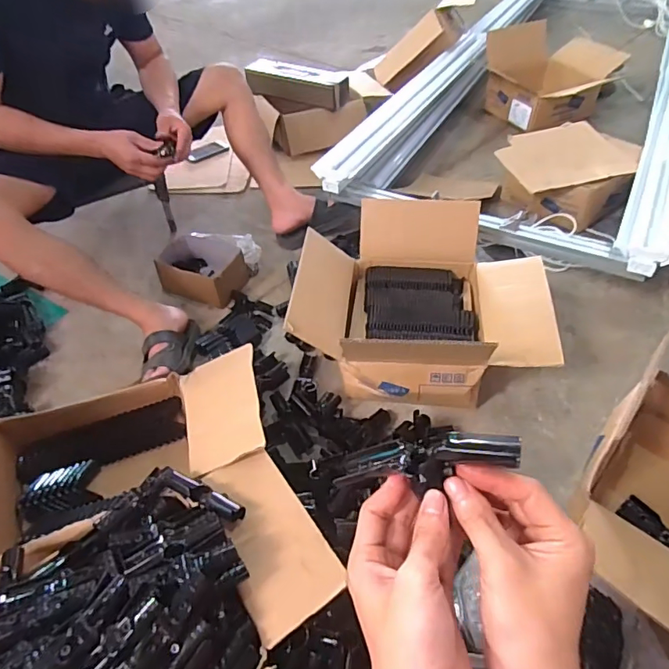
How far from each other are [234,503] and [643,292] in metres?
1.076

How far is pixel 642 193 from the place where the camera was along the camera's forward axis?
1.153 metres

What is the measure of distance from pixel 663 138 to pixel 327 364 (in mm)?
1103

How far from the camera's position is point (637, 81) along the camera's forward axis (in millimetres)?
1981

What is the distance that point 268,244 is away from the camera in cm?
141.6

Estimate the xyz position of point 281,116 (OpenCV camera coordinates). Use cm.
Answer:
(-17.5, -72.5, 164.9)

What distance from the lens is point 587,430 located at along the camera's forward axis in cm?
95.9

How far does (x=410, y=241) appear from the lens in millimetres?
1133

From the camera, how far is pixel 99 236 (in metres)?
1.490

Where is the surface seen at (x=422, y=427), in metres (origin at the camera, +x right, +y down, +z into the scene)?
(0.165, 0.173, 0.930)

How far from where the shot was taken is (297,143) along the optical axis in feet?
5.568

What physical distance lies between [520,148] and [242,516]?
1.254 meters

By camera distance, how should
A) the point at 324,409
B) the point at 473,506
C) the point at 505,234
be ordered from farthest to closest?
the point at 505,234
the point at 324,409
the point at 473,506

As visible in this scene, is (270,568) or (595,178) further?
(595,178)

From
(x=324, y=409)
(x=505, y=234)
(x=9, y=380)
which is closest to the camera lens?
(x=324, y=409)

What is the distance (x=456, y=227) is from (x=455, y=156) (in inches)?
27.66

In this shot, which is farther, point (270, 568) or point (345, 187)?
point (345, 187)

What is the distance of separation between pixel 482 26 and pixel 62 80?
5.280 feet

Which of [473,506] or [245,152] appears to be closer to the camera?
[473,506]

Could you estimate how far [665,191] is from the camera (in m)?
1.139

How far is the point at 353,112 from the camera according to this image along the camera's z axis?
5.562 feet

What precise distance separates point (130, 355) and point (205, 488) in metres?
0.590

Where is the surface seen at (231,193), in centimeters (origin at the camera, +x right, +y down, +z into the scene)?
(-33.9, -46.6, 163.9)
